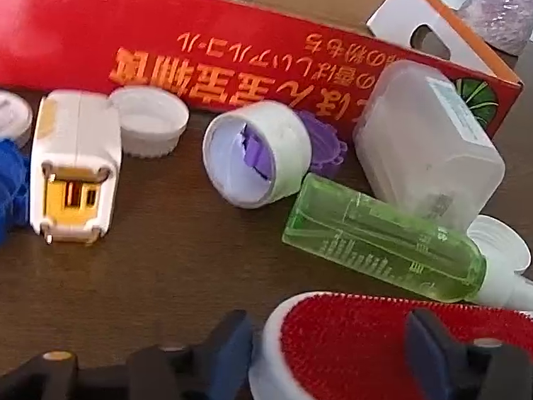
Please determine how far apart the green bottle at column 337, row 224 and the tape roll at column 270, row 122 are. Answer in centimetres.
5.1 cm

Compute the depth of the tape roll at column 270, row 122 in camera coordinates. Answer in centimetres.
21.8 cm

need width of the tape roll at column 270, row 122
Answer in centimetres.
4.9 cm

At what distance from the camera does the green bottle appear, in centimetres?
20.9 cm

